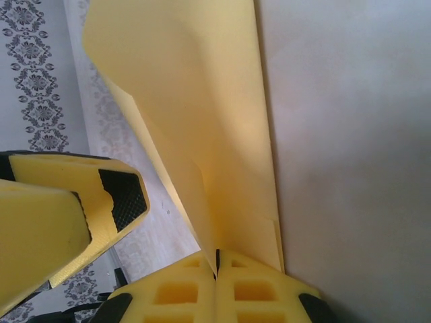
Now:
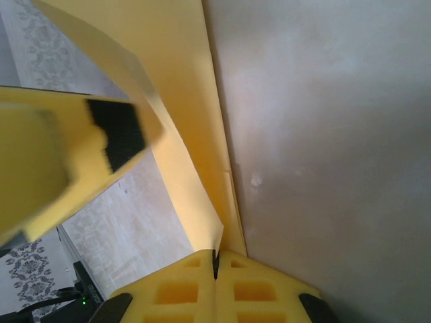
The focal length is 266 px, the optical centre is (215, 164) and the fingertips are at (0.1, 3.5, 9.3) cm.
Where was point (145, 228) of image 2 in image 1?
[184, 250]
